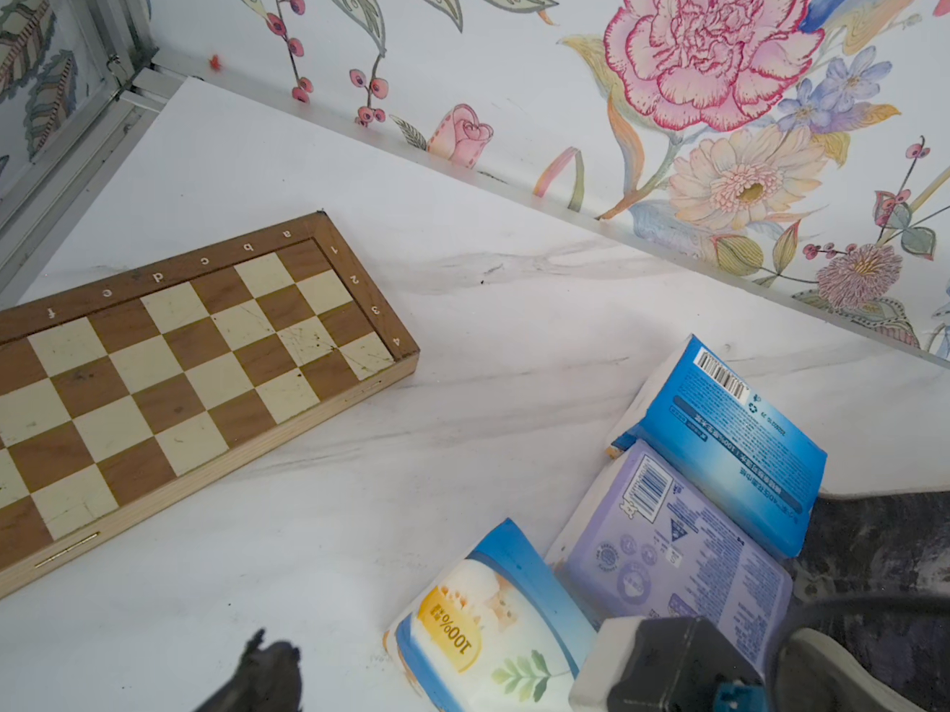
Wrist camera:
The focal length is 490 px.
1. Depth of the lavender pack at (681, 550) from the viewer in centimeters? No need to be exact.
30 cm
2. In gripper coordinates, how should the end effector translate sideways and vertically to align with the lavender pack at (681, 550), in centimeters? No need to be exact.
right by 9 cm, down by 12 cm
